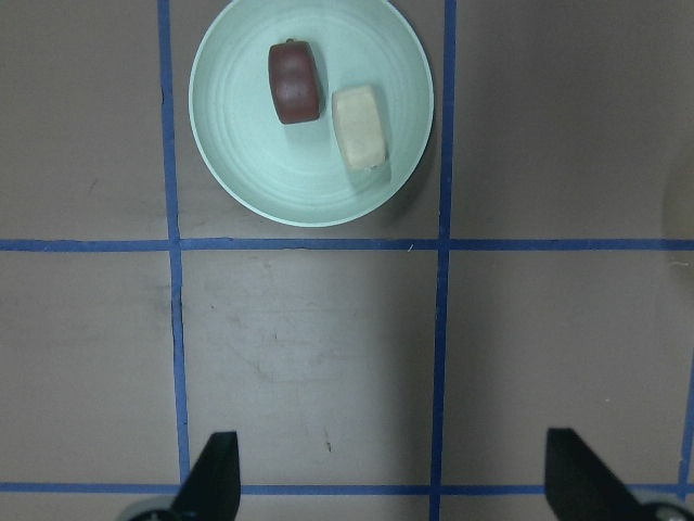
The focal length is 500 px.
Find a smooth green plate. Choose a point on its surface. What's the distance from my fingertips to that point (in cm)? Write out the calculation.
Where the fingertips would meet: at (388, 442), depth ≈ 16.0 cm
Smooth green plate: at (285, 170), depth ≈ 44.0 cm
Ahead = object depth − fingertip depth = 44.0 − 16.0 = 28.0 cm
Right of the fingertips ≈ -7.0 cm
Down from the fingertips ≈ -13.6 cm
Total distance = √(ahead² + right² + down²) = √(28.0² + (-7.0)² + (-13.6)²) = 31.9 cm
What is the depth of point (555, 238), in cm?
45.3
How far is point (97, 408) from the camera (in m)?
0.476
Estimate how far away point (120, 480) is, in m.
0.487
